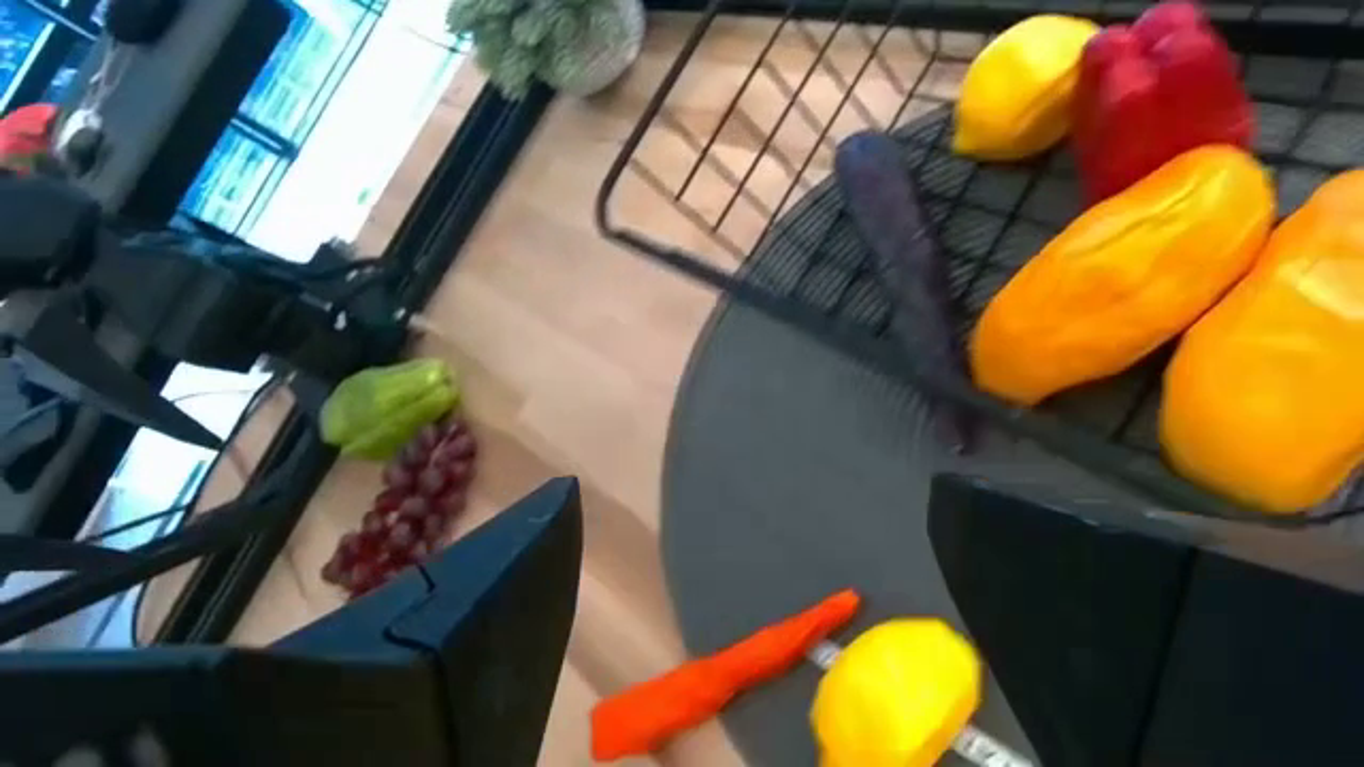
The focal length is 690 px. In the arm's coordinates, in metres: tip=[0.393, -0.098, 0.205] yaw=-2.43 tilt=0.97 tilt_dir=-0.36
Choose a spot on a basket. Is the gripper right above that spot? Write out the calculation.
Basket: at (855, 64)
Spot straight below the gripper: (1036, 631)
Error right in the image ~ -0.035 m
Error up in the image ~ 0.324 m
Image right, in the arm's axes = (cos(yaw), sin(yaw)) = (cos(-2.43), sin(-2.43)) = (-0.757, -0.653)
Image up, in the arm's axes = (-sin(yaw), cos(yaw)) = (0.653, -0.757)
Move = error right * image right + error up * image up = -0.035 * (-0.757, -0.653) + 0.324 * (0.653, -0.757) = (0.238, -0.222) m
Goal = tip + move = (0.393, -0.098) + (0.238, -0.222) = (0.631, -0.320) m
Distance to move = sqrt(0.238**2 + (-0.222)**2) = 0.325 m
Lined up (within 0.02 m)? 0.325 >= 0.02, so no
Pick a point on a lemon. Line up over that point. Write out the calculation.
Lemon: at (898, 699)
Spot straight below the gripper: (1036, 631)
Error right in the image ~ -0.042 m
Error up in the image ~ -0.024 m
Image right, in the arm's axes = (cos(yaw), sin(yaw)) = (cos(-2.43), sin(-2.43)) = (-0.757, -0.653)
Image up, in the arm's axes = (-sin(yaw), cos(yaw)) = (0.653, -0.757)
Move = error right * image right + error up * image up = -0.042 * (-0.757, -0.653) + (-0.024) * (0.653, -0.757) = (0.016, 0.046) m
Goal = tip + move = (0.393, -0.098) + (0.016, 0.046) = (0.409, -0.052) m
Distance to move = sqrt(0.016**2 + 0.046**2) = 0.049 m
Lined up before moving (within 0.02 m)? 0.049 >= 0.02, so no
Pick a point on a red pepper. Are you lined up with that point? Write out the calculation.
Red pepper: at (1162, 105)
Spot straight below the gripper: (1036, 631)
Error right in the image ~ 0.087 m
Error up in the image ~ 0.165 m
Image right, in the arm's axes = (cos(yaw), sin(yaw)) = (cos(-2.43), sin(-2.43)) = (-0.757, -0.653)
Image up, in the arm's axes = (-sin(yaw), cos(yaw)) = (0.653, -0.757)
Move = error right * image right + error up * image up = 0.087 * (-0.757, -0.653) + 0.165 * (0.653, -0.757) = (0.042, -0.182) m
Goal = tip + move = (0.393, -0.098) + (0.042, -0.182) = (0.435, -0.280) m
Distance to move = sqrt(0.042**2 + (-0.182)**2) = 0.187 m
Lined up (within 0.02 m)? 0.187 >= 0.02, so no
